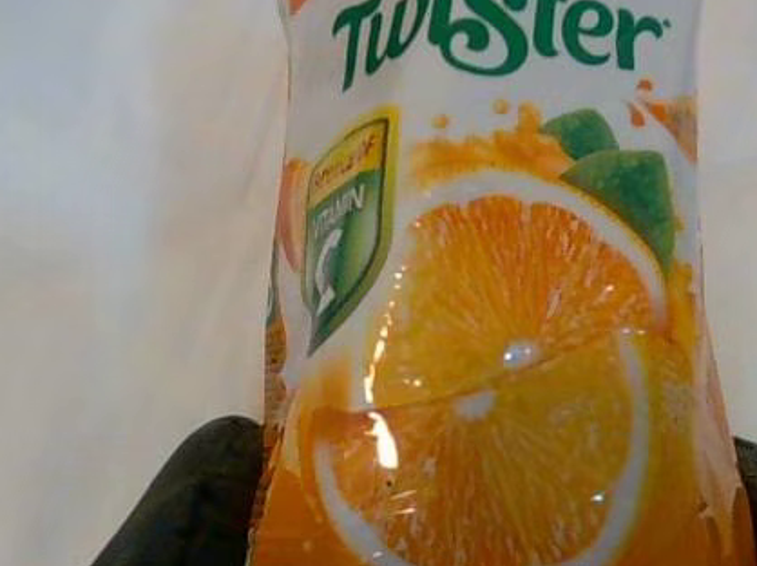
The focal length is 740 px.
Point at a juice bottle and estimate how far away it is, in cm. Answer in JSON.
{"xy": [498, 422], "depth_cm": 6.2}
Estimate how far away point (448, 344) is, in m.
0.064
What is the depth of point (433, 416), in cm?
6.3
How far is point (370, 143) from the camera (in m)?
0.070
